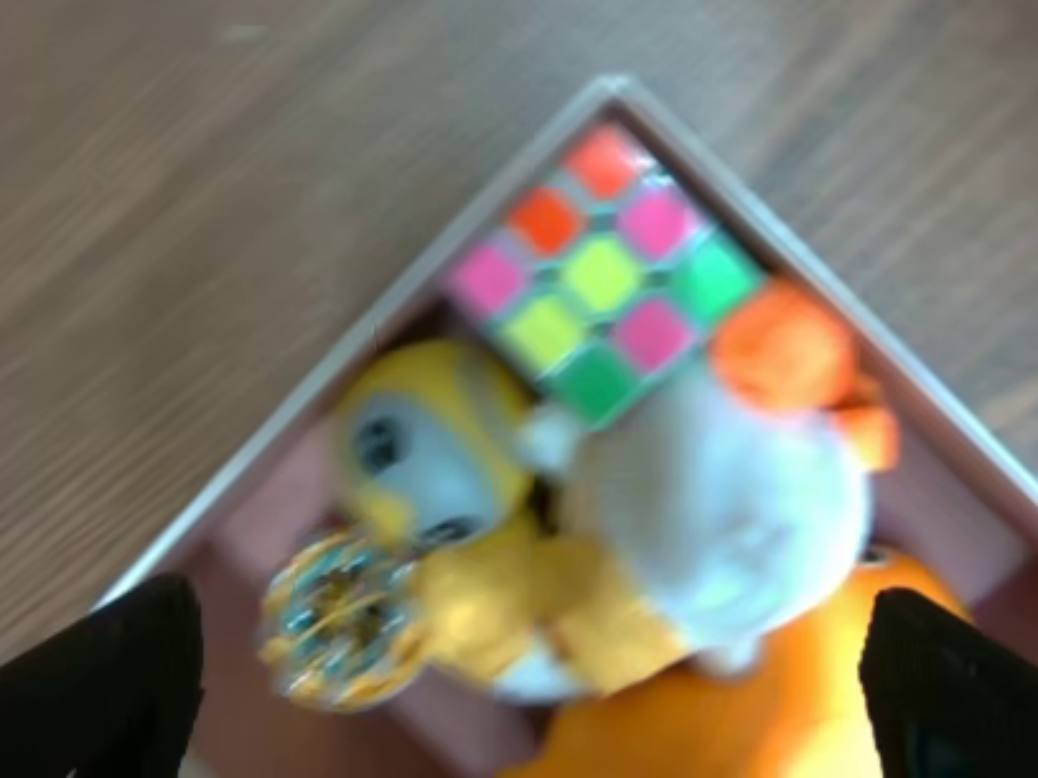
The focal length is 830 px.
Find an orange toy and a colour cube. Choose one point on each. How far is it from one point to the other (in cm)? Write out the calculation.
Orange toy: at (769, 725), depth: about 20.4 cm
Colour cube: at (604, 280), depth: about 20.2 cm
Gap across the image: about 11.8 cm
Depth gap = 20.4 - 20.2 = 0.2 cm
Total distance = sqrt(gap across the image^2 + depth gap^2) = sqrt(11.8^2 + 0.2^2) = 11.8 cm
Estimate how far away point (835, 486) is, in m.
0.194
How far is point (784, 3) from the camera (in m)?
0.244
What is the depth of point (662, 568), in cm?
19.3
